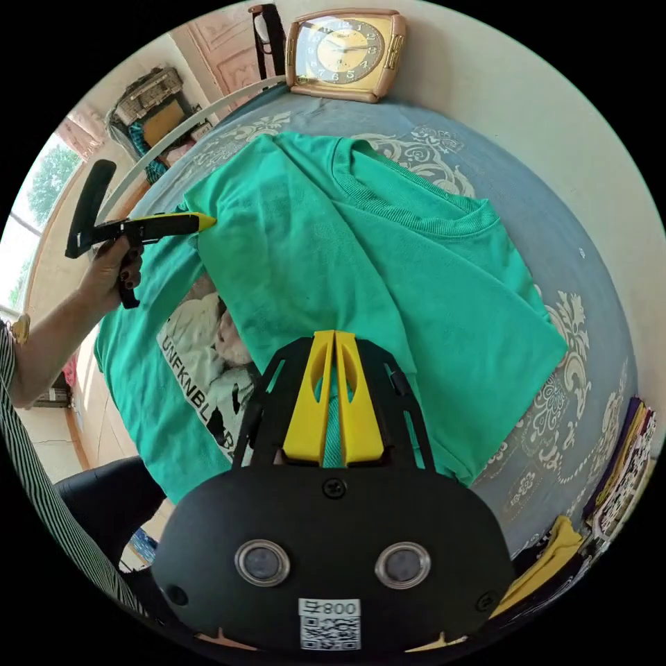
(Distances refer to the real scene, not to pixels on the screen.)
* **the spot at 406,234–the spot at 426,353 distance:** 15.3 centimetres
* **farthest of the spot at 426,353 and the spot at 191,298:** The spot at 191,298
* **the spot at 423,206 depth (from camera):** 22.9 centimetres
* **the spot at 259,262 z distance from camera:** 23.3 centimetres
